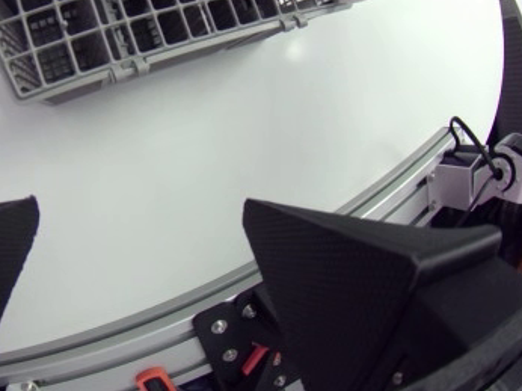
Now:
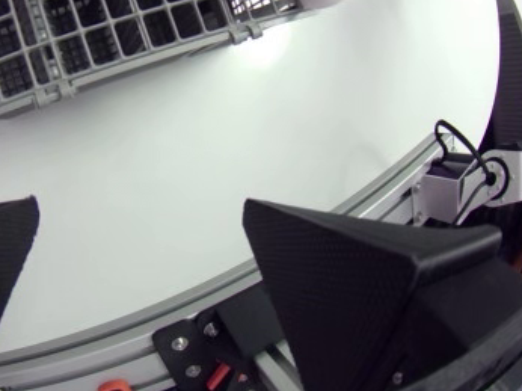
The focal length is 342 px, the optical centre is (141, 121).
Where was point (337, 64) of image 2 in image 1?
[357, 60]
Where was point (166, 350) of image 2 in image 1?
[206, 334]
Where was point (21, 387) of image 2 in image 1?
[56, 379]
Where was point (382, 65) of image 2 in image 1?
[397, 62]
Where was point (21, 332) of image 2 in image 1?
[57, 323]
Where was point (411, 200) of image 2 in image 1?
[426, 188]
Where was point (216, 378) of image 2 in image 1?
[251, 362]
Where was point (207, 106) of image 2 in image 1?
[242, 96]
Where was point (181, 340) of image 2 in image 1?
[221, 323]
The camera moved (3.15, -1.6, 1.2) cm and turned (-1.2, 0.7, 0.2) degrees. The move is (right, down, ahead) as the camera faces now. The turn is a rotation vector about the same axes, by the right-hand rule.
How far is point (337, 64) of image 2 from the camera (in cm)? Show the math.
In image 1: (357, 60)
Lens distortion: too large to triangulate
Depth ≈ 31.1 cm
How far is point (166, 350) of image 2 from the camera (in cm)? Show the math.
In image 1: (206, 334)
Lens distortion: too large to triangulate
Depth ≈ 24.0 cm
